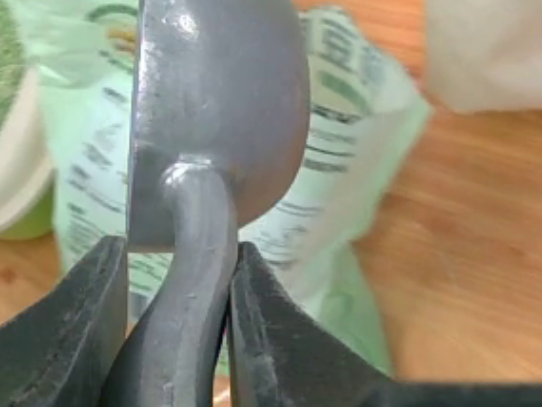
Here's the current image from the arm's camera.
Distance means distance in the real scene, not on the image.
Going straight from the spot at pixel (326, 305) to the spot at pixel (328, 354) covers 31.2 cm.
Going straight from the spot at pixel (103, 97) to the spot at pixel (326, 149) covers 16.4 cm.
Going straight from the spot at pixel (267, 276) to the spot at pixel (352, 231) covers 25.9 cm.
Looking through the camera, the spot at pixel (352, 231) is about 37.9 cm away.
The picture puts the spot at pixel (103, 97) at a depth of 42.5 cm.
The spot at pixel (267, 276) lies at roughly 12.3 cm from the camera.
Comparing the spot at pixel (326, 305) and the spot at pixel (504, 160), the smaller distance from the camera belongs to the spot at pixel (326, 305).
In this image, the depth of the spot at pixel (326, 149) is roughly 32.2 cm.
